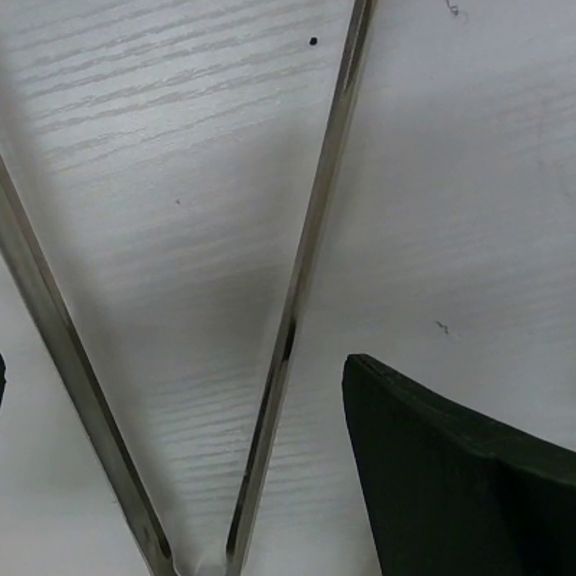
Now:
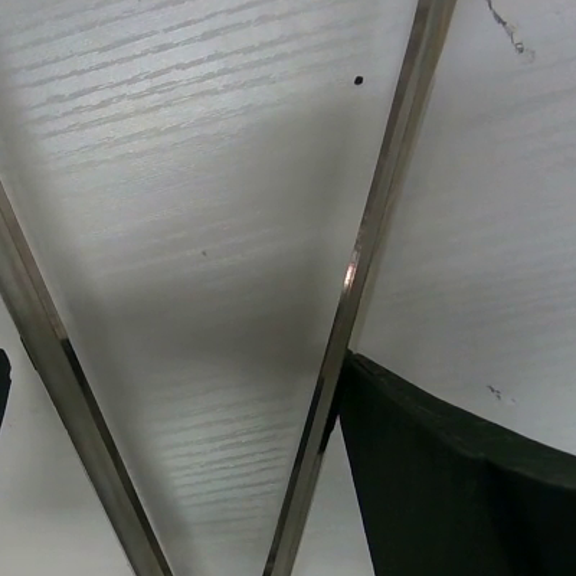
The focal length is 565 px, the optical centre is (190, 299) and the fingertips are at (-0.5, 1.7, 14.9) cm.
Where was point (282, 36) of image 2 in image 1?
[245, 2]
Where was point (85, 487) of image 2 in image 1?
[92, 463]
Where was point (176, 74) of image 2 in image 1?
[150, 37]
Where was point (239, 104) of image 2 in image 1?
[208, 64]
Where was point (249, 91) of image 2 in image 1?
[216, 52]
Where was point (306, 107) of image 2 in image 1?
[266, 67]
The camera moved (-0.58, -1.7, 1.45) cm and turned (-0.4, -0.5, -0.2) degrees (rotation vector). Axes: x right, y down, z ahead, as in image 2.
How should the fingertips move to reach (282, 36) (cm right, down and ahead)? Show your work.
Same point in image 1: (245, 2)
Lens distortion: small
Without the rotation = (245, 2) rotated by (0.4, 0.5, 0.2) degrees = (251, -3)
Disparity in y = -3 - 36 = -39 px
Pixels from centre = -3 - 299 = -302 px
Depth = (focal length * move down - pixels from centre * move ahead) / disparity = (565 * (-1.7) - (-302) * 1.45) / (-39) = (-960.5 - (-437.9)) / (-39) = -522.6 / (-39) = 13.4 cm
Right of the camera = (x - centre x) * depth / focal length = (282 - 190) * 13.4 / 565 = 2.2 cm
Down from the camera = (y - centre y) * depth / focal length = (36 - 299) * 13.4 / 565 = -6.2 cm
From the fingertips = (right, down, depth) - fingertips = (2.2, -6.2, 13.4) - (-0.5, 1.7, 14.9) = (2.7, -7.9, -1.5) cm
Is that point where the fingertips would close? no
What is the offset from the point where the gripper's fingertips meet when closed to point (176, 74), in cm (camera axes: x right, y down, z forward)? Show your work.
Same point in image 1: (150, 37)
Lens distortion: small
Without the rotation = (150, 37) rotated by (0.4, 0.5, 0.2) degrees = (156, 32)
Disparity in y = 32 - 74 = -42 px
Pixels from centre = 32 - 299 = -267 px
Depth = (focal length * move down - pixels from centre * move ahead) / disparity = (565 * (-1.7) - (-267) * 1.45) / (-42) = (-960.5 - (-387.15)) / (-42) = -573.35 / (-42) = 13.7 cm
Right of the camera = (x - centre x) * depth / focal length = (176 - 190) * 13.7 / 565 = -0.3 cm
Down from the camera = (y - centre y) * depth / focal length = (74 - 299) * 13.7 / 565 = -5.5 cm
From the fingertips = (right, down, depth) - fingertips = (-0.3, -5.5, 13.7) - (-0.5, 1.7, 14.9) = (0.2, -7.2, -1.2) cm
Is that point where the fingertips would close? no
